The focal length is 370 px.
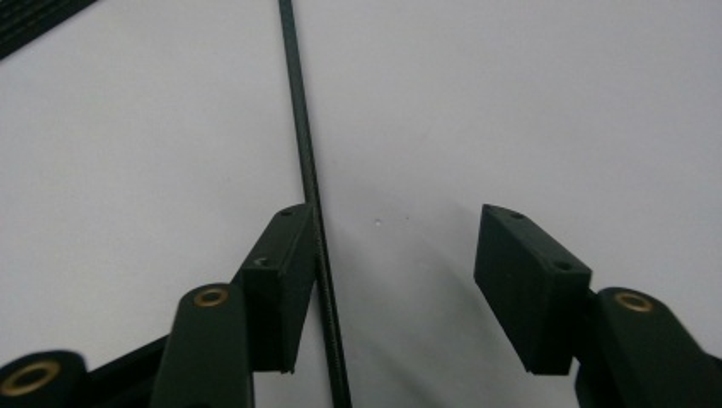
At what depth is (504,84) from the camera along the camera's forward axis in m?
0.15

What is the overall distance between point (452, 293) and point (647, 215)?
7.8cm

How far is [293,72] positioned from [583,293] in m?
0.13

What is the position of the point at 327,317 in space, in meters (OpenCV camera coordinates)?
(-0.010, 0.034, 0.112)

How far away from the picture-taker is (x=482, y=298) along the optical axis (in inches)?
4.59

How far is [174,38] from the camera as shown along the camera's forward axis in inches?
6.03

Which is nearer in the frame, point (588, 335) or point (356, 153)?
point (588, 335)

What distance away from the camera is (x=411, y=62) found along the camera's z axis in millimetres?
153

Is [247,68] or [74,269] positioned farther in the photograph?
[247,68]

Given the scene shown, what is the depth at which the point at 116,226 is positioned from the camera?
121mm

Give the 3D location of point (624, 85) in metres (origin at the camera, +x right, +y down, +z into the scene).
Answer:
(0.110, -0.049, 0.153)

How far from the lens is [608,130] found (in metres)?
0.14

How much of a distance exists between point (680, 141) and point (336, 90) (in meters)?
0.14

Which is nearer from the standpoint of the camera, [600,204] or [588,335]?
[588,335]

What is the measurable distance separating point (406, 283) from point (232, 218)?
6.1 cm

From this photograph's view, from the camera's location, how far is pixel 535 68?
6.09 inches

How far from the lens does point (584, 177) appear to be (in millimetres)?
135
